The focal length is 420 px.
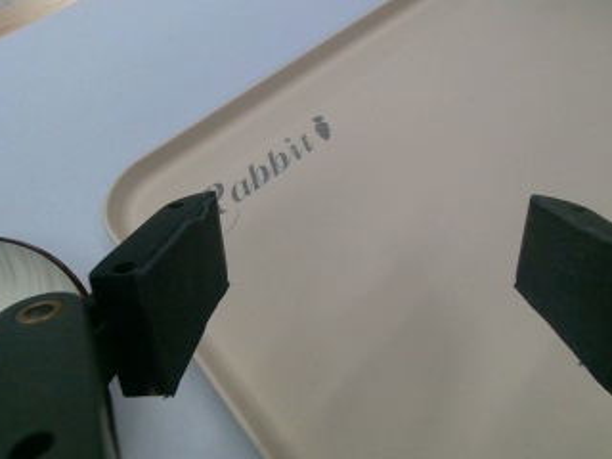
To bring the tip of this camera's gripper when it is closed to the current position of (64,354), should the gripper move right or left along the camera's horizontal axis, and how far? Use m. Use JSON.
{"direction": "left", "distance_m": 0.050}

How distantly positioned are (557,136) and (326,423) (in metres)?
0.187

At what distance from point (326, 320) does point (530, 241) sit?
104 mm

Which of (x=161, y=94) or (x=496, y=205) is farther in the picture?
(x=161, y=94)

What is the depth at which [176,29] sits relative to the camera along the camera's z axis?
0.326 metres

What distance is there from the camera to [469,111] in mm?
232

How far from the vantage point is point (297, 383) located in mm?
171

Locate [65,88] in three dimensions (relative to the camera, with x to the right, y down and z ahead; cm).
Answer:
(-16.7, -9.9, 30.7)

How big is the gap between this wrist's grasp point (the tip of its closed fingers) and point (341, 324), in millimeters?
87

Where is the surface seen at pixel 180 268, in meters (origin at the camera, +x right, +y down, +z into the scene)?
(-0.025, 0.008, 0.087)

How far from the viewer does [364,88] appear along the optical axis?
25.4 cm

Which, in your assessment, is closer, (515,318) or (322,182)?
(515,318)

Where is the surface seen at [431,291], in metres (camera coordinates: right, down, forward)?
(0.056, 0.028, 0.181)

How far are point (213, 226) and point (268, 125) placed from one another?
0.162 metres

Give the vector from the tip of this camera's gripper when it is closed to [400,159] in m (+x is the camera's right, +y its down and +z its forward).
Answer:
(0.037, -0.033, 0.115)

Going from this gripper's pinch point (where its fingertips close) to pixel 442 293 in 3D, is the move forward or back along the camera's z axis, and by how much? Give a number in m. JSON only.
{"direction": "forward", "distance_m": 0.073}

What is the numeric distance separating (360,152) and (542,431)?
156 millimetres

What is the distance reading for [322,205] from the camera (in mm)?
215

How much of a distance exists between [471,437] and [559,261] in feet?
0.310

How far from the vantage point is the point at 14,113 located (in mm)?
300

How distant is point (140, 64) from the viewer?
309mm

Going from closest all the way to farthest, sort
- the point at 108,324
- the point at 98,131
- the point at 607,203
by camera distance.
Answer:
1. the point at 108,324
2. the point at 607,203
3. the point at 98,131

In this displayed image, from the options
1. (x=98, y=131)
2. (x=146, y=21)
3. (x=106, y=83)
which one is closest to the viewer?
(x=98, y=131)

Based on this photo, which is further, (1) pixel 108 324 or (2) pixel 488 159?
(2) pixel 488 159

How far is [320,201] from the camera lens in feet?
0.710

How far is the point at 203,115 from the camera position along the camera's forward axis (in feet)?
0.814

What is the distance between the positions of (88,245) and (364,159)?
0.502ft
